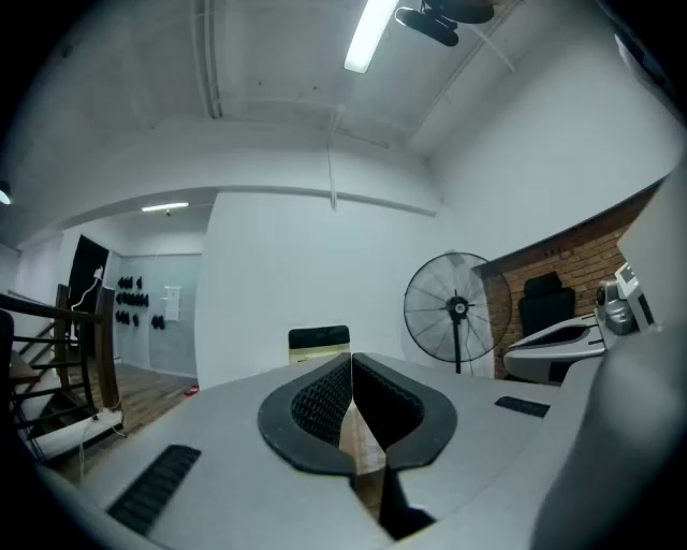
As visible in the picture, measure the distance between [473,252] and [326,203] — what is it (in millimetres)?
1533

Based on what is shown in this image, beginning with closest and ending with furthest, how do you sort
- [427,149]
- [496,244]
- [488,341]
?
[488,341], [496,244], [427,149]

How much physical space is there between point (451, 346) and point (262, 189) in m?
1.973

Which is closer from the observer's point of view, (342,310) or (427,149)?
(342,310)

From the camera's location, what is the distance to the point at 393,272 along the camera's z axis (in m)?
1.368

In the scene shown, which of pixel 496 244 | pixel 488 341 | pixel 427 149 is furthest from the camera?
pixel 427 149

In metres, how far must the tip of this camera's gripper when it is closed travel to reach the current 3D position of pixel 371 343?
1.159

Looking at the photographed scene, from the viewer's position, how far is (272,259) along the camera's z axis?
1103mm

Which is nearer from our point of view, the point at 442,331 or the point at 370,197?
the point at 442,331

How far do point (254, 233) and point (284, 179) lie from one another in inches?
21.84

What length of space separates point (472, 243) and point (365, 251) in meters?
1.160

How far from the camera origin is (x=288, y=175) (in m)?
1.267

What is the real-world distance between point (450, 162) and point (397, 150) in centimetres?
69.9

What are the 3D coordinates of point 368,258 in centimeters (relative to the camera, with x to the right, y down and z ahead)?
(18.1, -13.0, 133.1)

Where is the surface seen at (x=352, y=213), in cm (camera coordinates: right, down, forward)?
(5.2, -54.7, 140.6)

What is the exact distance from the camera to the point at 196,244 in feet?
6.017

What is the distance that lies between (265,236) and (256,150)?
97.9cm

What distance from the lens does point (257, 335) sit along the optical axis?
94.8 cm

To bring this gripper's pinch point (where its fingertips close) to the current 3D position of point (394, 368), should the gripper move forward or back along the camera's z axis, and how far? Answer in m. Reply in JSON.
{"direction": "back", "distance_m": 0.025}

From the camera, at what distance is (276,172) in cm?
124.3

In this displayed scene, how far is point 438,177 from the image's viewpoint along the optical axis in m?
1.799

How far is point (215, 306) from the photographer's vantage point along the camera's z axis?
0.907m

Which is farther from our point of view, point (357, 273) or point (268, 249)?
point (357, 273)

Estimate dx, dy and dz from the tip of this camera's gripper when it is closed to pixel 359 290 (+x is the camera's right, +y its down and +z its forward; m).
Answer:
(0.086, 0.074, 1.124)

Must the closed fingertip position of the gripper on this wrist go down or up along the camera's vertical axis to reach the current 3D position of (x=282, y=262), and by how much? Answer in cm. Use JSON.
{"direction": "up", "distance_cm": 13.5}

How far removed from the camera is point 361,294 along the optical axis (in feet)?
4.035

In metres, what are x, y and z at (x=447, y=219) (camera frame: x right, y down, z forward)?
(1.199, -0.652, 1.712)
